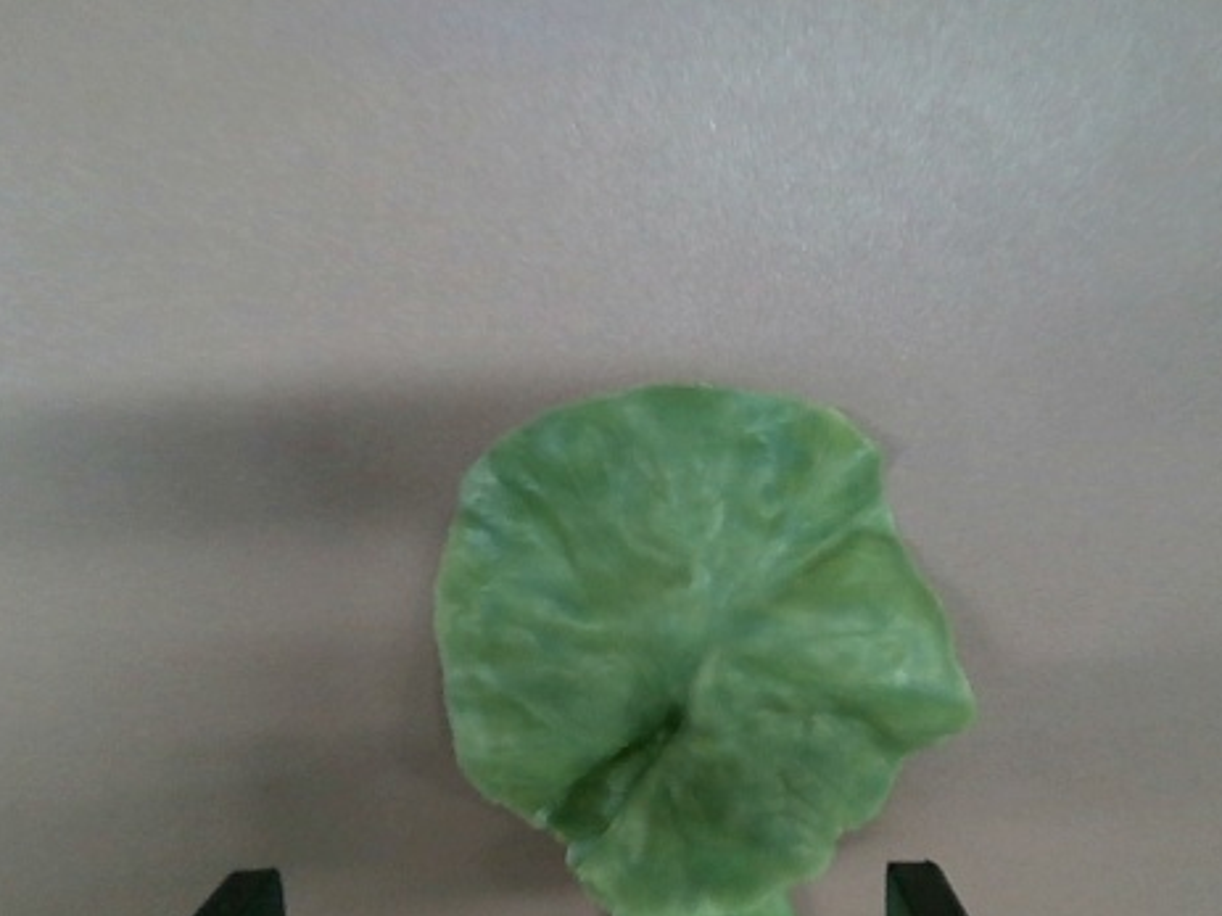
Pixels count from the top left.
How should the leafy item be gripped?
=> Close the jaws gently around it so it isn't crushed or torn.
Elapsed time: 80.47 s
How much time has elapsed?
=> 80.47 s
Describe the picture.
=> A wrinkled green leaf-like item, resembling lettuce, lies on a plain grey surface with two dark gripper tips at the bottom edge.
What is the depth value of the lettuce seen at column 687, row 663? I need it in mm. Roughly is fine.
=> Approx. 213 millimetres.
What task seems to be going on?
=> Possibly picking up or placing a green leafy item
